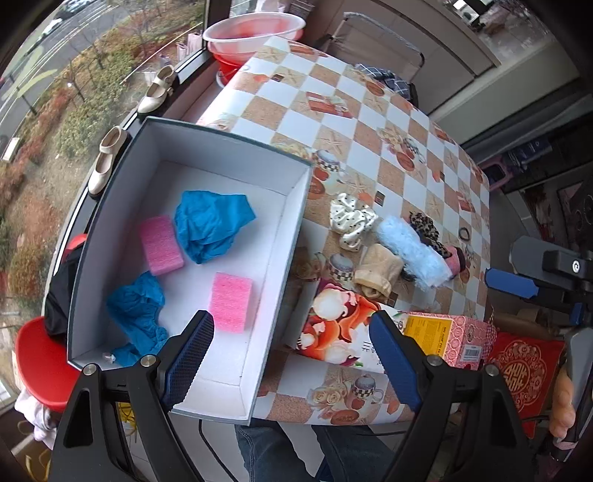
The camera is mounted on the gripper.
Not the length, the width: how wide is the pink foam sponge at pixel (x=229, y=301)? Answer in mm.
46 mm
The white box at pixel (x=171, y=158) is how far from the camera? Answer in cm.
27.2 cm
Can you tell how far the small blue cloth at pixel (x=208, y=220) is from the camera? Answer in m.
0.238 m
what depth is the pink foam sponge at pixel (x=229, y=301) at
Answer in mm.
261 mm
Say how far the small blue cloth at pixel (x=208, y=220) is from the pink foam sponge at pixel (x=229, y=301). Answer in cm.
9.9 cm
